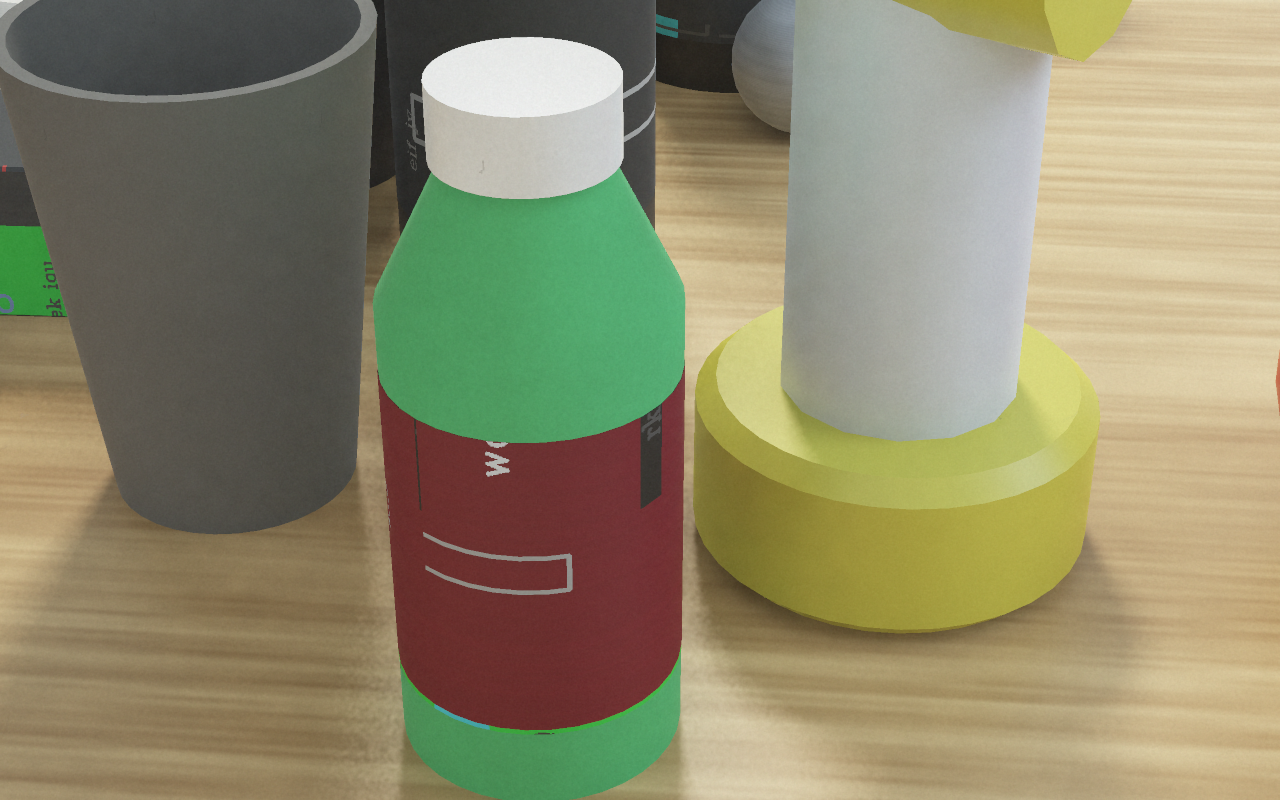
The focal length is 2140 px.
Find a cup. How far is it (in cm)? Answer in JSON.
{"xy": [206, 237], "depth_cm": 38.6}
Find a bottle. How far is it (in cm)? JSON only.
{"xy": [533, 433], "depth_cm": 32.4}
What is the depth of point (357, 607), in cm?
40.9
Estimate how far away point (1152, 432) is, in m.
0.461
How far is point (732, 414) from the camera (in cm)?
40.2
